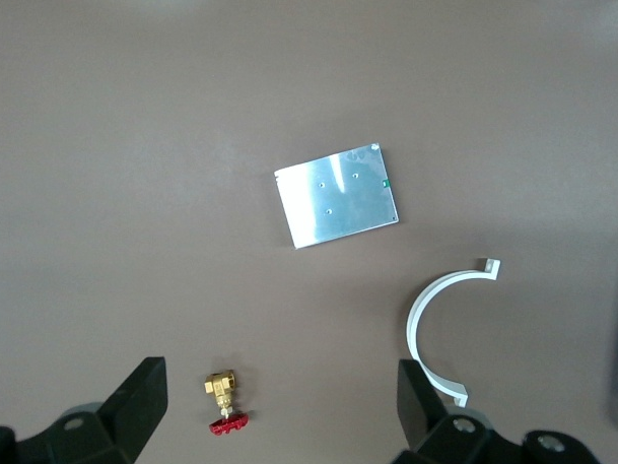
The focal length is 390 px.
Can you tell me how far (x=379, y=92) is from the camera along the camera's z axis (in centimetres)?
50.3

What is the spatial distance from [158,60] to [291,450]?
22.04 inches

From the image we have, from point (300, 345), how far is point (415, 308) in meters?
0.16

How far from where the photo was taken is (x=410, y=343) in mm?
500

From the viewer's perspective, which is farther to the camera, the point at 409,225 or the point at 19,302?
the point at 19,302

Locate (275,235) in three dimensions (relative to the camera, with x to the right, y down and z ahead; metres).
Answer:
(-0.045, 0.004, 0.524)

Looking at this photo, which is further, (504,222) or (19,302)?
(19,302)

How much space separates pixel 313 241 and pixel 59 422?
0.39 meters

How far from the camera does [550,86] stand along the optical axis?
0.49 metres

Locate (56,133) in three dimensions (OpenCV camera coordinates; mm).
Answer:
(-344, -134, 529)

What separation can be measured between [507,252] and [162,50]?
0.52m

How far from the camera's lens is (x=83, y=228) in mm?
537

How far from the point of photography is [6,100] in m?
0.53

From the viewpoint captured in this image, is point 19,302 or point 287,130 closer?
point 287,130

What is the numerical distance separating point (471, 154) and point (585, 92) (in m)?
0.16

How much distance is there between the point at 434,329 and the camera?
20.53 inches

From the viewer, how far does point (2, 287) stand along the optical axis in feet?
1.80

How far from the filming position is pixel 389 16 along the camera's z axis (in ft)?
1.62

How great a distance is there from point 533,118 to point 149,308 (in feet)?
1.85

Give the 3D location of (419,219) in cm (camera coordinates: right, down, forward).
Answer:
(14.4, -1.6, 51.2)

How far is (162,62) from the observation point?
0.51 meters
